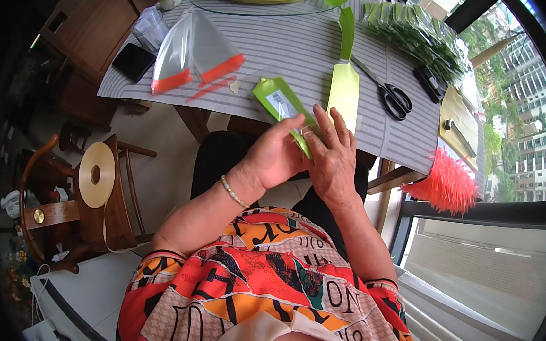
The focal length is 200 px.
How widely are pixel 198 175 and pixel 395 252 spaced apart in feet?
3.933

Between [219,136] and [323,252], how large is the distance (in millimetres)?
422

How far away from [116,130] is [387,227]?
202.0 centimetres

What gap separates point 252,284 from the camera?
20.3 cm

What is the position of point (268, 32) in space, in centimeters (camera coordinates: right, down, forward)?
(-1.4, -32.4, 37.9)

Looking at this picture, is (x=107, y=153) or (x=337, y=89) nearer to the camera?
(x=337, y=89)

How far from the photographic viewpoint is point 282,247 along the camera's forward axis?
1.004 ft

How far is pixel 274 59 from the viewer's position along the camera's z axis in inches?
14.35

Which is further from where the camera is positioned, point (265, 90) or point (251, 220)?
point (251, 220)

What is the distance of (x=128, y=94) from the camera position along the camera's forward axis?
0.352 m

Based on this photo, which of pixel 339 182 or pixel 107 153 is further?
pixel 107 153

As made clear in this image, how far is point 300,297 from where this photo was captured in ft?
0.674

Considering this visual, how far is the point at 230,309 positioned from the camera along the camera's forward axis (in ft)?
0.534

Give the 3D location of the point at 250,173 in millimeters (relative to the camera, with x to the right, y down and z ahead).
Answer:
(-33, 4, 283)

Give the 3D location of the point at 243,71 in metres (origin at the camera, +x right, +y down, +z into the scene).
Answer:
(-0.061, -0.200, 0.358)

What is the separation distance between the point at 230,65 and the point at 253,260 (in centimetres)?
36.0

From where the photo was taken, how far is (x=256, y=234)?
32.6cm

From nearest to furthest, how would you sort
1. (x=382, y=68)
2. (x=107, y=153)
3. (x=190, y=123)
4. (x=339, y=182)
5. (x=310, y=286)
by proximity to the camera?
(x=310, y=286), (x=339, y=182), (x=382, y=68), (x=107, y=153), (x=190, y=123)

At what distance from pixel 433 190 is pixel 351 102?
290 mm

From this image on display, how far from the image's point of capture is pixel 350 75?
13.56 inches

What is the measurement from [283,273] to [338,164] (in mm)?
170

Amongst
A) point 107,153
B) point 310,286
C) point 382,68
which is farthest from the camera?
point 107,153

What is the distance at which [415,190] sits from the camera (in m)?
0.407
